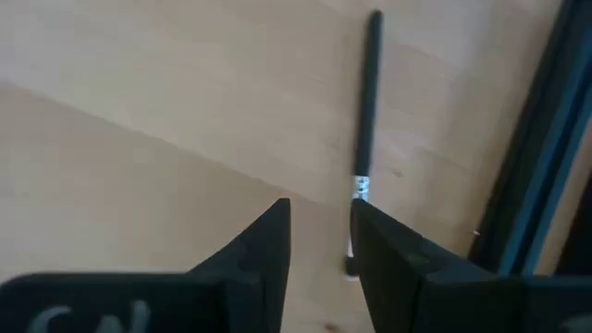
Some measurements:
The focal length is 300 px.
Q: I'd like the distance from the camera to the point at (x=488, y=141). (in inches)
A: 6.5 inches
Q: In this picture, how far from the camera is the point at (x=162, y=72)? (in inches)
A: 5.5 inches
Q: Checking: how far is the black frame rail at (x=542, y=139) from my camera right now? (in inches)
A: 6.1 inches
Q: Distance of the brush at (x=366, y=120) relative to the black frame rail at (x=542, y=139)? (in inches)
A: 3.6 inches
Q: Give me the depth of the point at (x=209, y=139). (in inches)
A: 5.7 inches
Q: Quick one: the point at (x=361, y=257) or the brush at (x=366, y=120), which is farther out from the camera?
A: The brush at (x=366, y=120)
